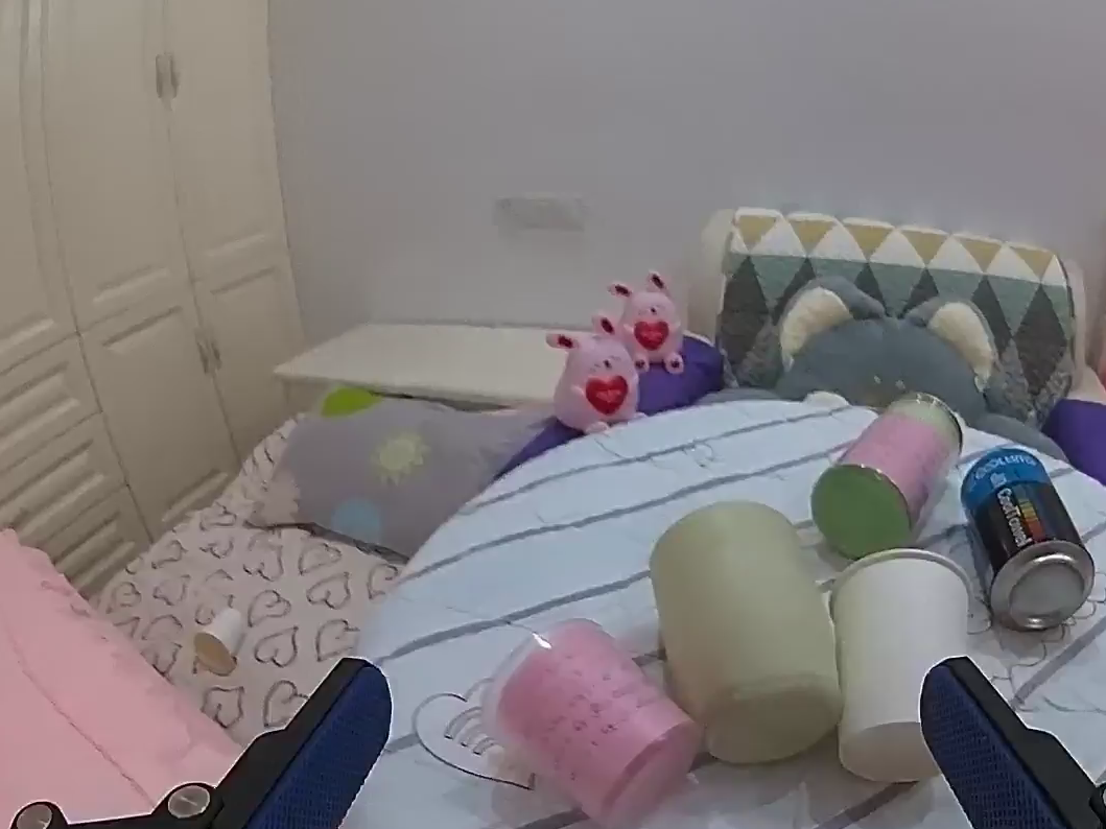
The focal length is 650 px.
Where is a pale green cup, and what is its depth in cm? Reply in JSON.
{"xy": [744, 618], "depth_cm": 25.6}
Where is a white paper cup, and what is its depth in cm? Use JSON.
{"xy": [900, 604], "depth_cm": 26.0}
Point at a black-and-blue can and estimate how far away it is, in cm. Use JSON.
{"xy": [1028, 547], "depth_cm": 29.6}
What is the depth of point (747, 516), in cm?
29.7
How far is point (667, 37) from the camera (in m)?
1.093
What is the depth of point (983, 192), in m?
1.042
